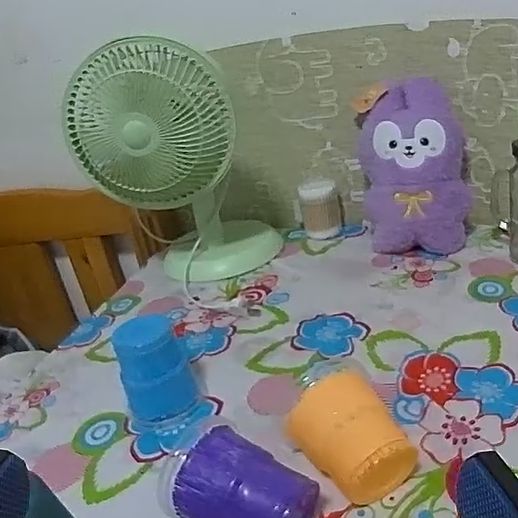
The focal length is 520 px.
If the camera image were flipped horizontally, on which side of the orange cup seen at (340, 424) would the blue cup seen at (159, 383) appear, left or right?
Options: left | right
right

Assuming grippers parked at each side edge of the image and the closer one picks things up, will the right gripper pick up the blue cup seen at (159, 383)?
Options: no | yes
no

